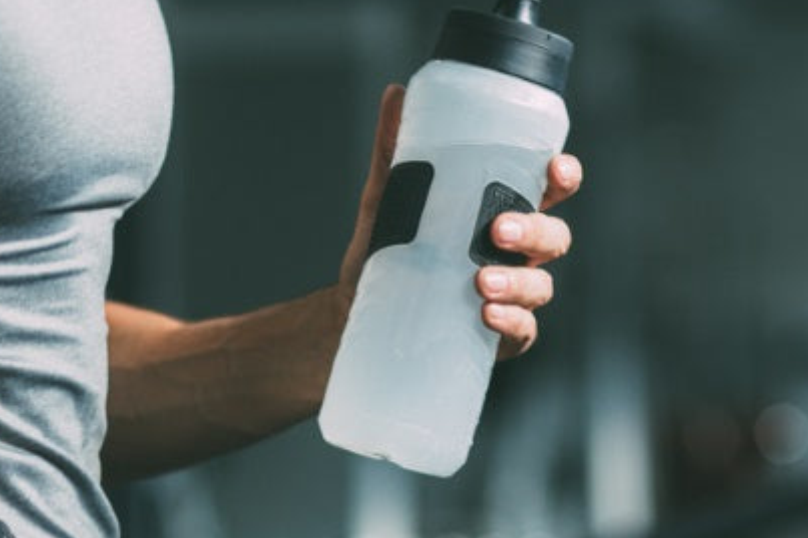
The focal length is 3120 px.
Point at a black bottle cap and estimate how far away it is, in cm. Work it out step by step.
Position in the image: (508, 41)
Edge pixels: (444, 25), (574, 55)
Apparent span = sqrt((574 - 444)**2 + (55 - 25)**2) = 133 px
Real span ~ 6.5 cm
Depth = focal length * real span / apparent span = 3120 * 6.5 / 133 = 152.5 cm
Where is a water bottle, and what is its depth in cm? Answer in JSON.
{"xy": [446, 237], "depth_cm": 154.0}
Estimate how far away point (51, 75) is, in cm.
144.3
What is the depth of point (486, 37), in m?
1.518
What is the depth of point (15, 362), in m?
1.484
